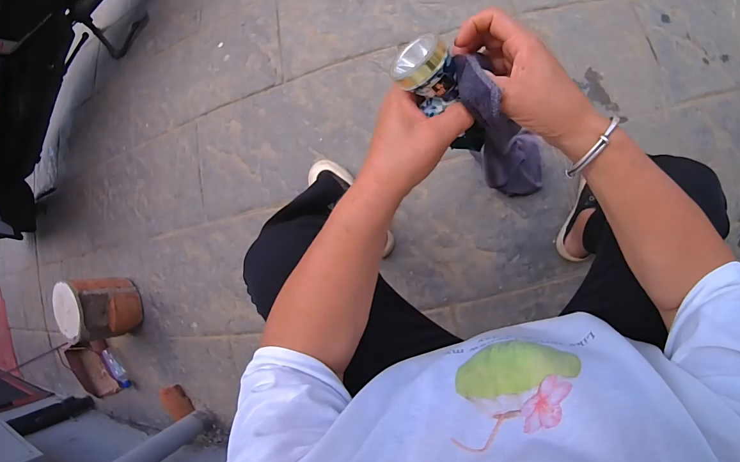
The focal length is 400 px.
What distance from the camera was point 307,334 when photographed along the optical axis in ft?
1.104

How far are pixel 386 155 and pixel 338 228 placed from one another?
71 mm

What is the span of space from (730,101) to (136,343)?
178.6 cm

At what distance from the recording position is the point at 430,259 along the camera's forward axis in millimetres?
825

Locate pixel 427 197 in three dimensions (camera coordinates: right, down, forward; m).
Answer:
(0.119, -0.069, 0.817)

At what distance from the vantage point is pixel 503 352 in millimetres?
327

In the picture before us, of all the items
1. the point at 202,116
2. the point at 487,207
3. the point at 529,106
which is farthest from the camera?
the point at 202,116

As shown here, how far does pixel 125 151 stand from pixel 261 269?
0.975m

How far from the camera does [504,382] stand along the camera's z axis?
29.3cm

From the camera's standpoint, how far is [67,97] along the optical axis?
121.0 centimetres

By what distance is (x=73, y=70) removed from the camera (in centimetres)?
120.5

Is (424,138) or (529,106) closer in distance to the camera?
(529,106)

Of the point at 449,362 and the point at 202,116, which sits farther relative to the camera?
the point at 202,116

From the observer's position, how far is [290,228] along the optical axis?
0.442 m

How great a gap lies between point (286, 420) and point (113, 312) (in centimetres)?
96.3

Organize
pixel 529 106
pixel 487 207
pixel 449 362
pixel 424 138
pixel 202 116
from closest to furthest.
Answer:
pixel 529 106
pixel 424 138
pixel 449 362
pixel 487 207
pixel 202 116

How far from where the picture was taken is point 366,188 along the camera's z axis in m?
0.305

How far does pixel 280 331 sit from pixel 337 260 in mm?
89

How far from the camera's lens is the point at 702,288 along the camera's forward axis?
23.4 cm

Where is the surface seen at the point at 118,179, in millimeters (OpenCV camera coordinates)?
(-832, -137, 1100)

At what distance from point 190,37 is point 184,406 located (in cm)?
108.7

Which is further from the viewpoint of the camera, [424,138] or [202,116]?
[202,116]

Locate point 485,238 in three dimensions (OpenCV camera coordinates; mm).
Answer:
(236, 17, 788)
